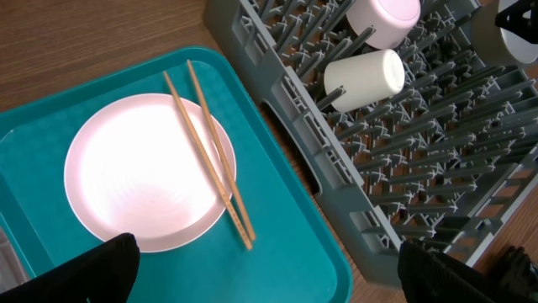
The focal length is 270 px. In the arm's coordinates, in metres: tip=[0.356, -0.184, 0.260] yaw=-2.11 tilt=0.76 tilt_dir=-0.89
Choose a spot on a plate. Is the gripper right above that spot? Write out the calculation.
Plate: pixel (140, 192)
Where the gripper would land: (203, 229)
Gap right in the picture ≈ -0.074 m
Gap up in the picture ≈ 0.041 m
Picture right, in the arm's axes = (cos(yaw), sin(yaw)) = (cos(-2.11), sin(-2.11)) = (-0.513, -0.858)
Picture up, in the arm's axes = (-sin(yaw), cos(yaw)) = (0.858, -0.513)
Move = gap right · picture right + gap up · picture up = -0.074 · (-0.513, -0.858) + 0.041 · (0.858, -0.513) = (0.073, 0.042) m
New position = tip + move = (0.356, -0.184) + (0.073, 0.042) = (0.429, -0.142) m
Distance to move = √(0.073² + 0.042²) = 0.084 m
Lined up (within 0.02 m)? 0.084 ≥ 0.02, so no
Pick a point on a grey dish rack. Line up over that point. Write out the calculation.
Grey dish rack: pixel (421, 160)
Where the gripper would land: (203, 229)
Gap right in the picture ≈ 0.332 m
Gap up in the picture ≈ 0.108 m
Picture right, in the arm's axes = (cos(yaw), sin(yaw)) = (cos(-2.11), sin(-2.11)) = (-0.513, -0.858)
Picture up, in the arm's axes = (-sin(yaw), cos(yaw)) = (0.858, -0.513)
Move = gap right · picture right + gap up · picture up = 0.332 · (-0.513, -0.858) + 0.108 · (0.858, -0.513) = (-0.078, -0.340) m
New position = tip + move = (0.356, -0.184) + (-0.078, -0.340) = (0.278, -0.524) m
Distance to move = √((-0.078)² + (-0.340)²) = 0.349 m
Lined up already (within 0.02 m)? 0.349 ≥ 0.02, so no
